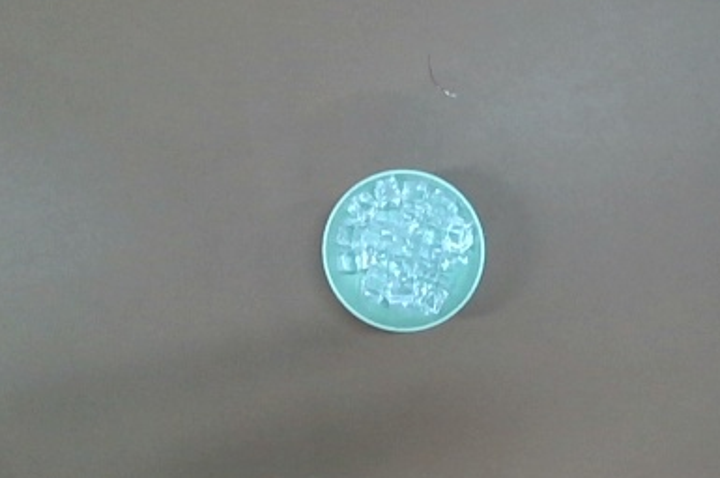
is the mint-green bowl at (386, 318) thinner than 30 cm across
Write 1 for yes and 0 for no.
1
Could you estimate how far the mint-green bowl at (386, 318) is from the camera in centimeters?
around 61.4 cm
